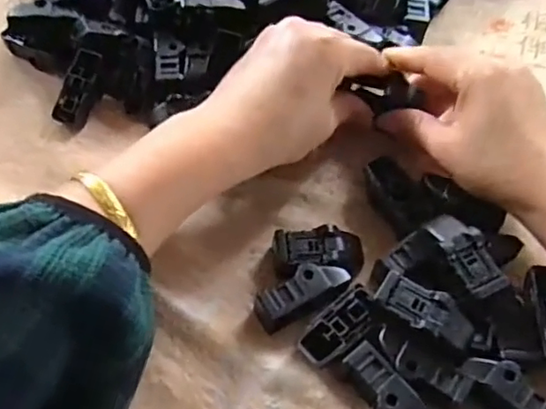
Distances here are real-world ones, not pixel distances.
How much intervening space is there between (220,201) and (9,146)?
13.4 centimetres

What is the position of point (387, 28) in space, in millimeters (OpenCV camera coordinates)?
(79, -121, 418)

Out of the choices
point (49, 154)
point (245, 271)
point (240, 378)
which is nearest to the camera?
point (240, 378)

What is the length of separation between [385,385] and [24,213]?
0.580 ft

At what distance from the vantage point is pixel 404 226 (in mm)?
333

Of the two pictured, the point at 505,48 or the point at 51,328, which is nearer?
the point at 51,328

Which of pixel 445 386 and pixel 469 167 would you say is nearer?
pixel 445 386

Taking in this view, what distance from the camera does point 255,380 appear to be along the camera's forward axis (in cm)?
29.4

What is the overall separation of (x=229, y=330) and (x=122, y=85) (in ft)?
0.564

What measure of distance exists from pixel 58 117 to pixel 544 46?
0.338m

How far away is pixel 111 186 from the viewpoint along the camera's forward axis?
28.2 centimetres

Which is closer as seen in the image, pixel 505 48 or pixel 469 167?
pixel 469 167

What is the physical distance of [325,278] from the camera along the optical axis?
305 mm

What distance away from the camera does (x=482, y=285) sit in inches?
11.37

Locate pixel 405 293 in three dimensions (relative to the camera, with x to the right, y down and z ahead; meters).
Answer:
(0.063, 0.043, 0.291)

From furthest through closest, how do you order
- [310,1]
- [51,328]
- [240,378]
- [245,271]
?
[310,1], [245,271], [240,378], [51,328]

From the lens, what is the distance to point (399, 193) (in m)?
0.337

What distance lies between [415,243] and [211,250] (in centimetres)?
11.1

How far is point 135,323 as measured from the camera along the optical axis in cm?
25.3

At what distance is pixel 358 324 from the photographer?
29.7 centimetres

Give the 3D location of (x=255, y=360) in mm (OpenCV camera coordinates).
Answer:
(-9, 77, 298)

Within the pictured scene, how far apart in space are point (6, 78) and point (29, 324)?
211 mm

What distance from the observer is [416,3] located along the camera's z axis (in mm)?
421
